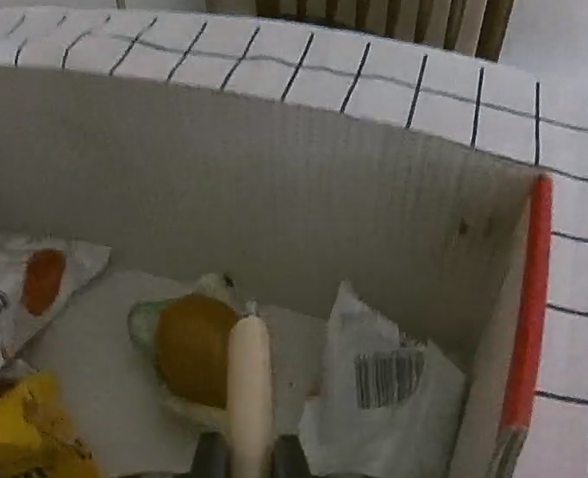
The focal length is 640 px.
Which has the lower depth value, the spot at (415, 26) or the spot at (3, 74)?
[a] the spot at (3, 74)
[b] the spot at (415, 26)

a

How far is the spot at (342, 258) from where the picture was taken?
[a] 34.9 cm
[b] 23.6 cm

b

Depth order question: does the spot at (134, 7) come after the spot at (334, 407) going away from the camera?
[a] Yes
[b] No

a

